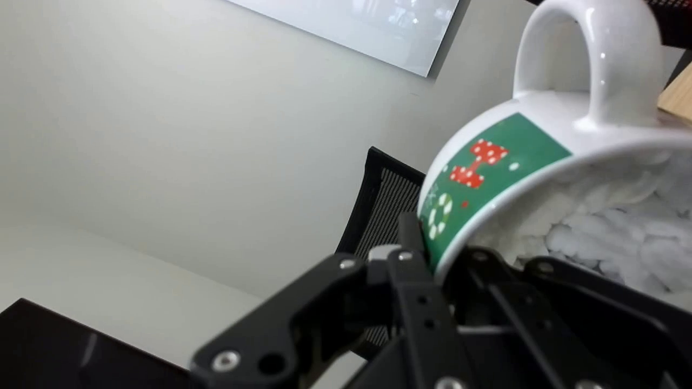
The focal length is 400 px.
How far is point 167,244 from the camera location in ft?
4.673

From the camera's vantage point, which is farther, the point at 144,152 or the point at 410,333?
the point at 144,152

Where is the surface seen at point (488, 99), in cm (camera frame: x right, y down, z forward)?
(40.2, -27.9, 114.1)

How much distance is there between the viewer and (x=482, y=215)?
11.6 cm

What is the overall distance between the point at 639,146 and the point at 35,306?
4.407 ft

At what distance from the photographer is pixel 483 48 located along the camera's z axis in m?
1.098

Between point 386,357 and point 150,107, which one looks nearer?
point 386,357

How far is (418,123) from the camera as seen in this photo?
46.88 inches

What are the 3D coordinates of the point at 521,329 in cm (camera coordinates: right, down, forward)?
(3.8, 2.9, 8.7)

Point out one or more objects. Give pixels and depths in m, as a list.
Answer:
- green printed panel [497, 161]: 0.122 m

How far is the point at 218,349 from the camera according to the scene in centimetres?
8.7

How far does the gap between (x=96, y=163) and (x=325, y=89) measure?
82.2 centimetres

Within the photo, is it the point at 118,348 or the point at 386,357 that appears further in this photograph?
the point at 118,348

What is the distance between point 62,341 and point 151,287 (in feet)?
1.068

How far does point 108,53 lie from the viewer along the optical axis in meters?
1.203

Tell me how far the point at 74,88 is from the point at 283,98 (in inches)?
26.30

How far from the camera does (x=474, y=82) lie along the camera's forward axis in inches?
44.57

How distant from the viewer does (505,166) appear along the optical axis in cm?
11.9
